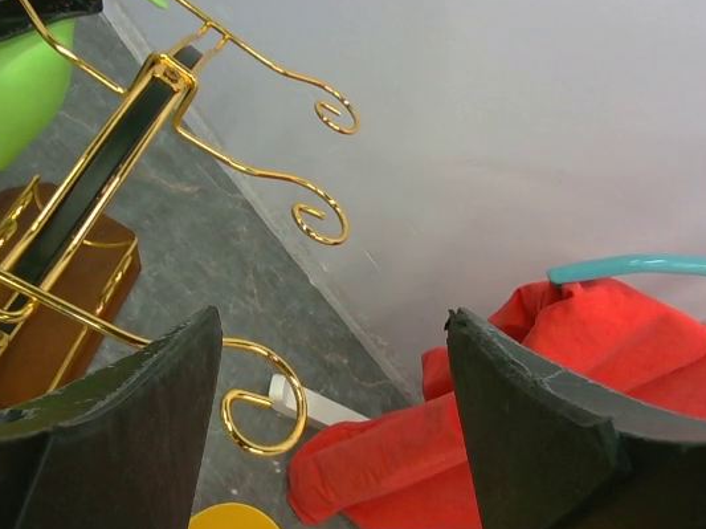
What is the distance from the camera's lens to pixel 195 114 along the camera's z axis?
0.66 m

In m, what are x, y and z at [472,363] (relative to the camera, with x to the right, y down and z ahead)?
(0.028, 0.024, 0.124)

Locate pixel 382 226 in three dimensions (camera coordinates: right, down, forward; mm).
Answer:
(33, -44, 595)

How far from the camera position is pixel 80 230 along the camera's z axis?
0.20 metres

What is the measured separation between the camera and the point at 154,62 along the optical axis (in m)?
0.24

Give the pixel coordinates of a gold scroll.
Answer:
[266, 407]

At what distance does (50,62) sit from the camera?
327 mm

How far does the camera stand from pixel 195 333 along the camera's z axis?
0.396 ft

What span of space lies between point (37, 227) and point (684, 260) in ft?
1.04

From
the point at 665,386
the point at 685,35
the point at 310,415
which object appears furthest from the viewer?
the point at 310,415

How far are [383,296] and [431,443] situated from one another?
279 mm

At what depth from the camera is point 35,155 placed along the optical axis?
497mm

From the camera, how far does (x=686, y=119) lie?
42.5 cm

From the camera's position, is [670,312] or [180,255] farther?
[180,255]

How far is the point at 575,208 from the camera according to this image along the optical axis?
0.49m

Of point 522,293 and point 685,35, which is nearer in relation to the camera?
point 522,293

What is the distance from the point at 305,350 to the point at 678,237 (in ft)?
1.29

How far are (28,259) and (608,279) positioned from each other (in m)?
0.30
